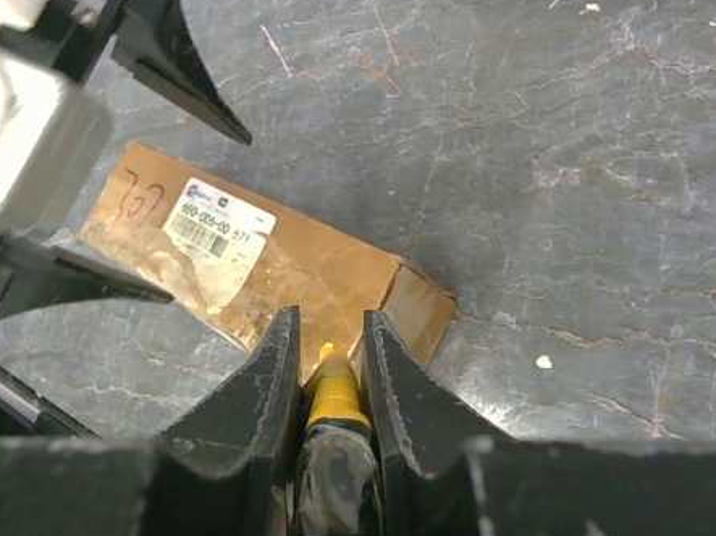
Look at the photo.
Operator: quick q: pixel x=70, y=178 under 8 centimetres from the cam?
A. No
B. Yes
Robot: A
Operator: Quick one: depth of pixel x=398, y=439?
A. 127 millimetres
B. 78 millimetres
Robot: B
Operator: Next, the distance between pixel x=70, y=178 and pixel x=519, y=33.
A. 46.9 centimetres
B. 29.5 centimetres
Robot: B
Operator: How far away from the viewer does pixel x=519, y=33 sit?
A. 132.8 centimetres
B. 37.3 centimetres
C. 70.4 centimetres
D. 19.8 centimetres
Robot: B
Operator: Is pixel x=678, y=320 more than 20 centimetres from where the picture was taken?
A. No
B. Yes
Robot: B
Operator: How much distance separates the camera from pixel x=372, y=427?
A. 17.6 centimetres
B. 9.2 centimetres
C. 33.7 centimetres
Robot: B
